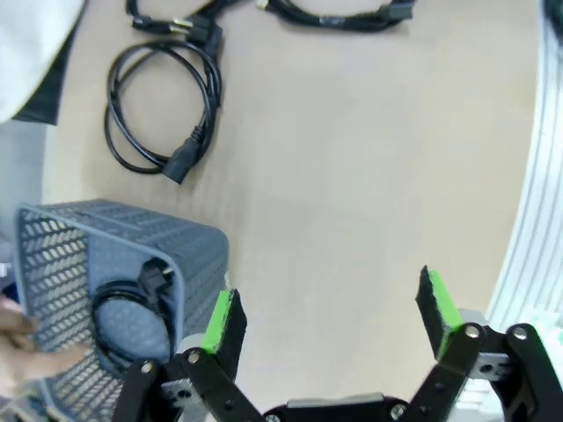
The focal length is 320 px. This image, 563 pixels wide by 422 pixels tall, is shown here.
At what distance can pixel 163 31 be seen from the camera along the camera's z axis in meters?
0.304

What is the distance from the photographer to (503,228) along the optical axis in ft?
0.940

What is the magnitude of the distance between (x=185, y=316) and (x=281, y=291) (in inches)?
5.25

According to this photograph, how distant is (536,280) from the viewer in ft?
1.354

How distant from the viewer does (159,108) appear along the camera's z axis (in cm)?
33.2

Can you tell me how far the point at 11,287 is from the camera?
166.5 centimetres

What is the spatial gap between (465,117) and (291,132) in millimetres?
181

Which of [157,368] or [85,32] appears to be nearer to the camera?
[157,368]

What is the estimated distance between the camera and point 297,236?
32.9cm

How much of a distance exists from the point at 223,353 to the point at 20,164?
2196 mm

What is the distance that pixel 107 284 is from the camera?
0.377m

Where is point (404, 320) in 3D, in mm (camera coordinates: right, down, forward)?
(135, 115, 324)

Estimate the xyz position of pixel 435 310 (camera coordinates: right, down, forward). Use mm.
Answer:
(59, 37, 110)

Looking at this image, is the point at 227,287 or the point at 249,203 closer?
the point at 249,203

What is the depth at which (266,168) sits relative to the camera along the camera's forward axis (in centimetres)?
32.3

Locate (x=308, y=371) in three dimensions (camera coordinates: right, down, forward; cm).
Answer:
(3.1, 18.8, 35.6)

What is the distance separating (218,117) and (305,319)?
0.787 ft

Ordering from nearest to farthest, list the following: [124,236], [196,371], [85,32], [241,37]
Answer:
1. [196,371]
2. [124,236]
3. [241,37]
4. [85,32]

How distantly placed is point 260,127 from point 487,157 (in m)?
0.239

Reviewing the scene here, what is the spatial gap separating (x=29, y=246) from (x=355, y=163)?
0.367 metres

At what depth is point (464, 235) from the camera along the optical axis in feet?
0.972

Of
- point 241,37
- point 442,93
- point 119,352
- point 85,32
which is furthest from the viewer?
point 119,352

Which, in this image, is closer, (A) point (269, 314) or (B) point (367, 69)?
(B) point (367, 69)
